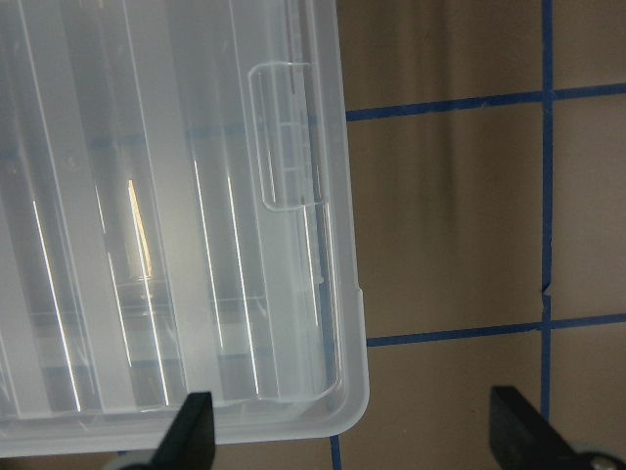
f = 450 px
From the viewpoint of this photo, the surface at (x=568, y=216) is 48 centimetres away.
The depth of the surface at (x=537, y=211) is 47 centimetres.
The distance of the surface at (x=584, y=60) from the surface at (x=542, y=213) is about 15 centimetres.
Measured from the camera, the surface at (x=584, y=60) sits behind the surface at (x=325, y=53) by 17 centimetres.
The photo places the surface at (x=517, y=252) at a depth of 48 centimetres.
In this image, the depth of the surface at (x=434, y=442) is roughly 53 centimetres.
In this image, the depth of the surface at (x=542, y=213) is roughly 47 centimetres.
